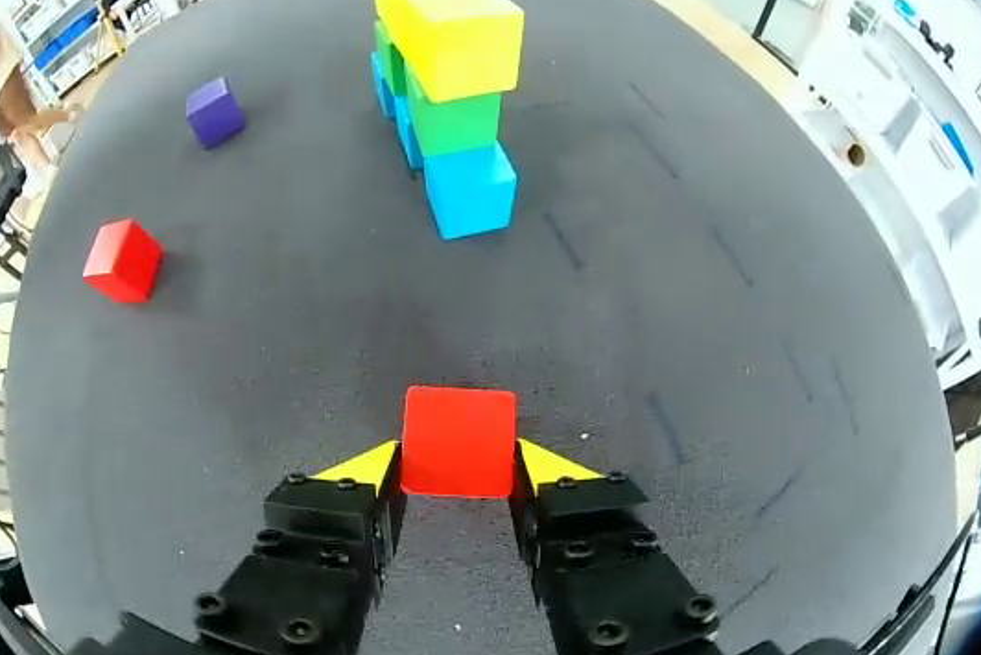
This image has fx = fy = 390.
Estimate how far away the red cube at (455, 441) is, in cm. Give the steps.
Actual size ≈ 2.9 cm
Edge pixels: (403, 439), (515, 445)
Apparent size = sqrt((515 - 403)^2 + (445 - 439)^2) = 112 px
Depth = focal length * actual size / apparent size = 390 * 2.9 / 112 = 10.1 cm
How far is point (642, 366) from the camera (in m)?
0.14
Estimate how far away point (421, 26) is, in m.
0.09
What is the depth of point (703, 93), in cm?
22.7
